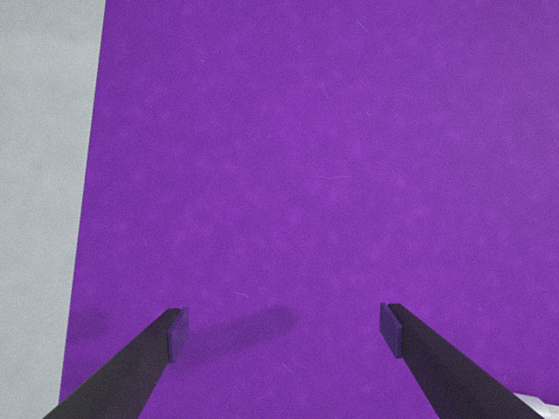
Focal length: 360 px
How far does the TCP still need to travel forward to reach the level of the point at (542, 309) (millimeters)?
24 mm
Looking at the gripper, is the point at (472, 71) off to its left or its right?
Right
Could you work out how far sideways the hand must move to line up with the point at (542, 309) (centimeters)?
11.9 cm right
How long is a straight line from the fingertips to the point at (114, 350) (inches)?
3.5 in
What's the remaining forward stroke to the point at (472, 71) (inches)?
1.0 in
